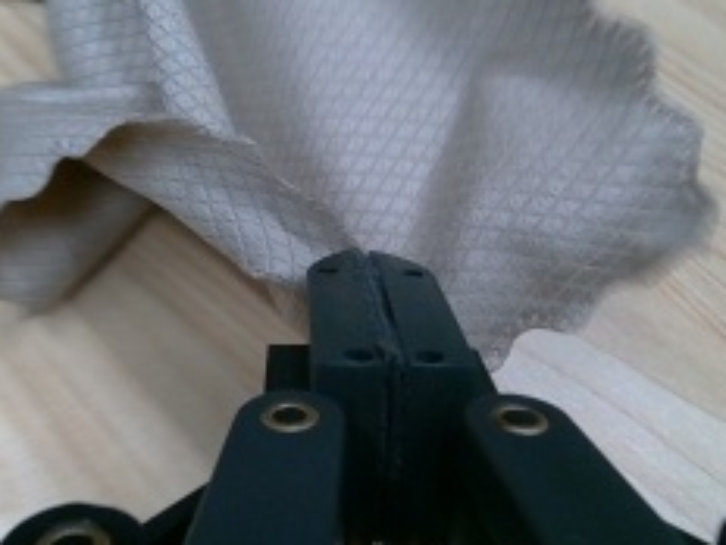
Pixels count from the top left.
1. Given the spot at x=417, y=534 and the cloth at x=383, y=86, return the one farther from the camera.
The cloth at x=383, y=86.
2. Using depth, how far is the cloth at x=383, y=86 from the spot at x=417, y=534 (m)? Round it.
Roughly 0.10 m.
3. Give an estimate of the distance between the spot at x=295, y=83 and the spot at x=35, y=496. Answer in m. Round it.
Roughly 0.10 m.
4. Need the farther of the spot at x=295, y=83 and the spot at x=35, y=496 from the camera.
The spot at x=295, y=83.
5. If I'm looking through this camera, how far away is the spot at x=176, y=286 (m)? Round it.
Roughly 0.15 m.
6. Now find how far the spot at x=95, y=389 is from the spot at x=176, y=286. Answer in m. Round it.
Roughly 0.03 m.
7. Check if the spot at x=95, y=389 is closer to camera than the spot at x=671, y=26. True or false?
True.
